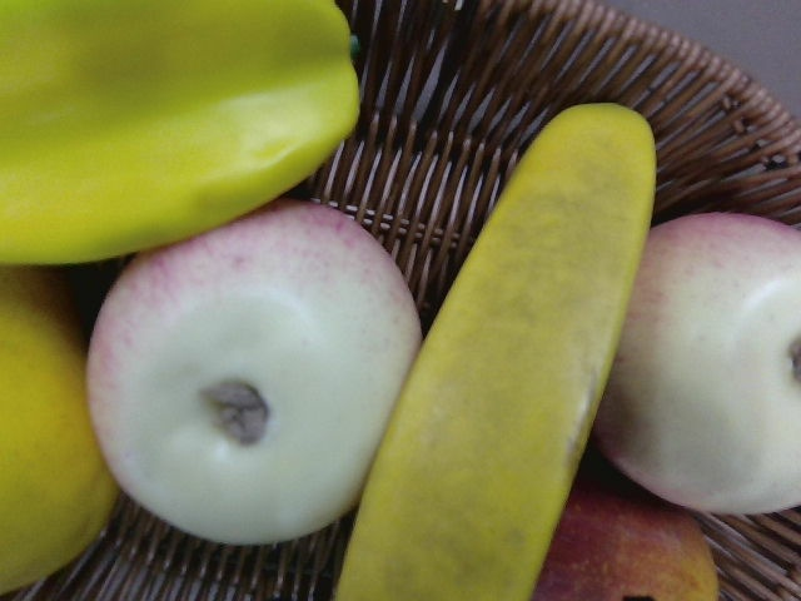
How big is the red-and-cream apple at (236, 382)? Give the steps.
Actual span ≈ 7.5 cm
Edge pixels: (178, 528), (310, 202)
Span in pixels = √((310 − 178)² + (528 − 202)²) = 352 px
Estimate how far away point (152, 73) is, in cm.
10.5
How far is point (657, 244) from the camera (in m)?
0.148
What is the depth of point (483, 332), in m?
0.117
